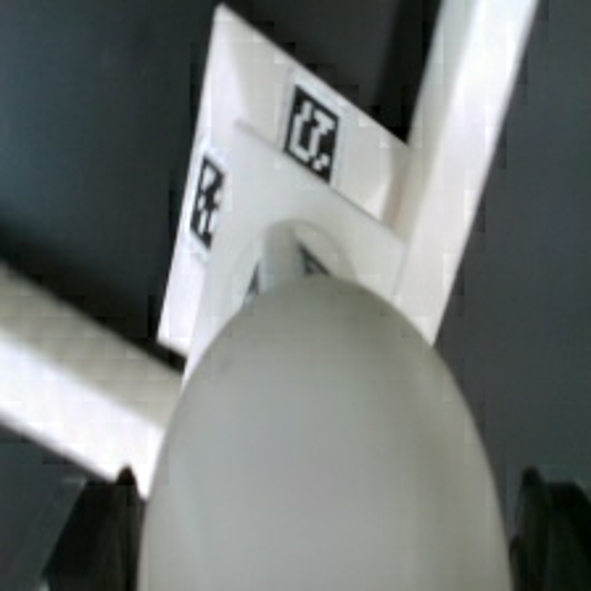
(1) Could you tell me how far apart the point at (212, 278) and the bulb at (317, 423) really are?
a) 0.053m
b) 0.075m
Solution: b
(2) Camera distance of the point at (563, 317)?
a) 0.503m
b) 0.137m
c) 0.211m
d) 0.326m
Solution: c
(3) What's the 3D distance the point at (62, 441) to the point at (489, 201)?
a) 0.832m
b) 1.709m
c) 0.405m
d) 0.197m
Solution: d
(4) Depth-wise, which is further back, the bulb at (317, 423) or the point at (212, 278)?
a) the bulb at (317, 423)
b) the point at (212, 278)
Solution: b
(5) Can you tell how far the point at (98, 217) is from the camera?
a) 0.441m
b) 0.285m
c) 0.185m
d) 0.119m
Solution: c
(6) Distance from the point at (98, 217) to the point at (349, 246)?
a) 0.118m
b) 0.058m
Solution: a
